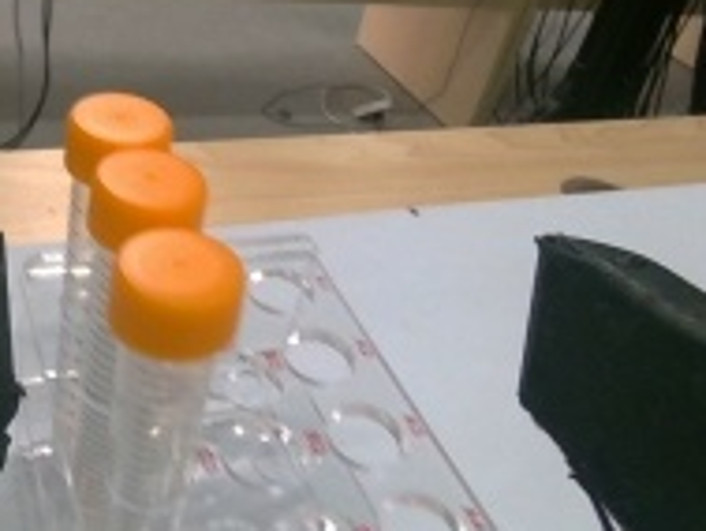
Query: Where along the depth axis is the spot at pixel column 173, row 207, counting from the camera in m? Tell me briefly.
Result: 0.135 m.
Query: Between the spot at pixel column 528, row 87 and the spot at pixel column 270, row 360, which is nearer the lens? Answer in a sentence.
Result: That's the spot at pixel column 270, row 360.
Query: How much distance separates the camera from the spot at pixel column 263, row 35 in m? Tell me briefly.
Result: 2.285 m from the camera.
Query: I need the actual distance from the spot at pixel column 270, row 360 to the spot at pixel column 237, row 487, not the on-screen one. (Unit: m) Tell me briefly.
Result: Roughly 0.037 m in a straight line.
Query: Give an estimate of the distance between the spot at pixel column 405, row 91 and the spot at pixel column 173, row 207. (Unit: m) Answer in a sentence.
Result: My estimate is 2.094 m.
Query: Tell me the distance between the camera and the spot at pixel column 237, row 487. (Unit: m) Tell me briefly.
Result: Estimated at 0.157 m.
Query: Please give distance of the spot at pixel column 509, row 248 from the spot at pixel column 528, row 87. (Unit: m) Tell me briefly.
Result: Best guess: 1.608 m.
